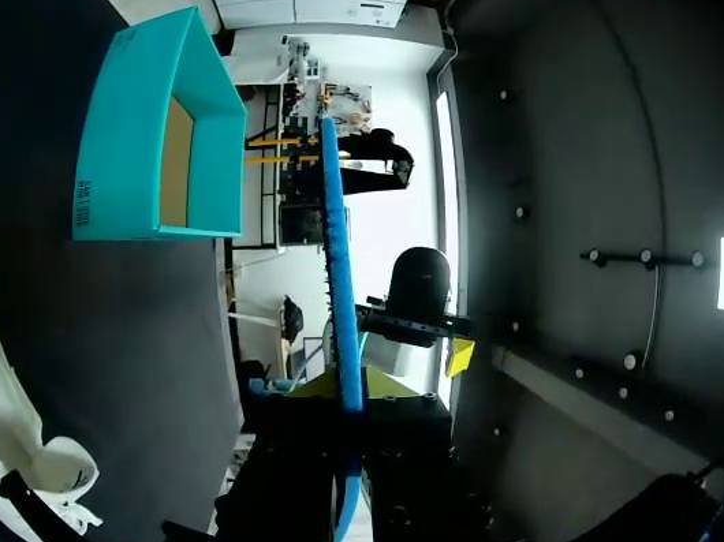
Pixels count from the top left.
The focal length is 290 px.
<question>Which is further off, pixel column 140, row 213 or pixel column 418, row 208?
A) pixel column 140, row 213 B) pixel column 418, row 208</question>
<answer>B</answer>
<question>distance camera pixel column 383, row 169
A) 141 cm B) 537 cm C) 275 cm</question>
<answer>C</answer>
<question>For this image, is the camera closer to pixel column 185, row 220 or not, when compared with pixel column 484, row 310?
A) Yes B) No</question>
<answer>A</answer>
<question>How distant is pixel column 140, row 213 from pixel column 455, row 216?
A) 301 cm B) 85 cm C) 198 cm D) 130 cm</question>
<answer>A</answer>
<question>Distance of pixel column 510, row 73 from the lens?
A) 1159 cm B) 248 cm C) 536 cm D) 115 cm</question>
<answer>B</answer>
